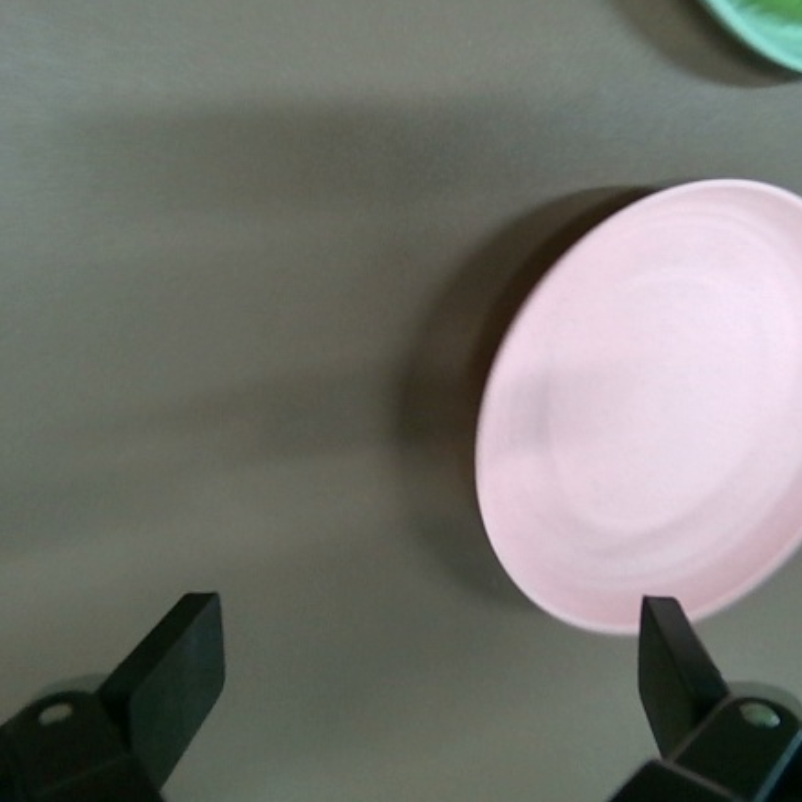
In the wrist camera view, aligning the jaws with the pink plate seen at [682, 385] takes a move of 104mm right and 42mm up.
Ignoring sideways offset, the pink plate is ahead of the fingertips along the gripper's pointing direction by 160mm.
